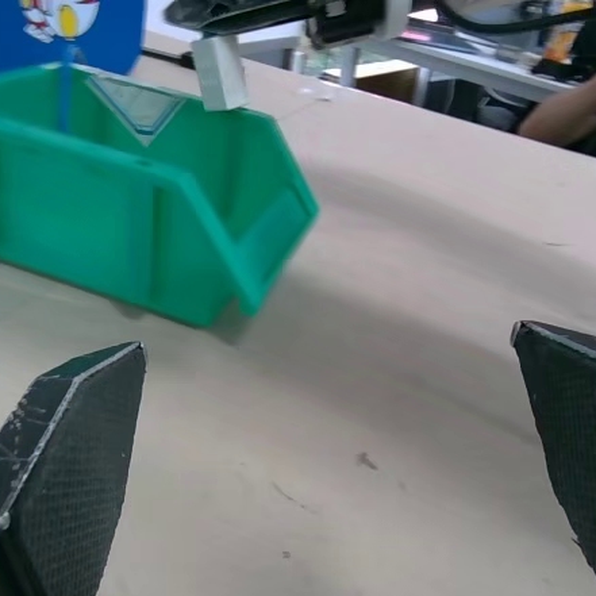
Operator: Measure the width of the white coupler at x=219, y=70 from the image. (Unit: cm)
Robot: 2.4 cm
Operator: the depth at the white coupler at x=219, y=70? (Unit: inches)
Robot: 10.4 in
